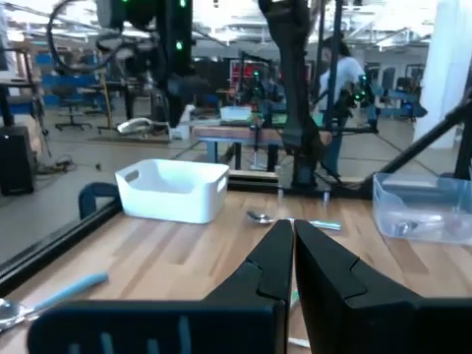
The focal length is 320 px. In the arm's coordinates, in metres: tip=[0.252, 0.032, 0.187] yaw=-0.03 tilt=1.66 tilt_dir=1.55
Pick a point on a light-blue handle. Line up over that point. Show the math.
Light-blue handle: pixel (99, 278)
Spot straight below the gripper: below the image
Offset right in the image ≈ -0.217 m
Offset up in the image ≈ 0.258 m
Image right, in the arm's axes = (cos(yaw), sin(yaw)) = (cos(-0.03), sin(-0.03)) = (1.000, -0.030)
Image up, in the arm's axes = (-sin(yaw), cos(yaw)) = (0.030, 1.000)
Move = offset right × image right + offset up × image up = -0.217 × (1.000, -0.030) + 0.258 × (0.030, 1.000) = (-0.209, 0.265) m
Goal = tip + move = (0.252, 0.032) + (-0.209, 0.265) = (0.043, 0.297) m
Distance to move = √((-0.209)² + 0.265²) = 0.337 m
Lined up before moving (within 0.02 m)? 0.337 ≥ 0.02, so no
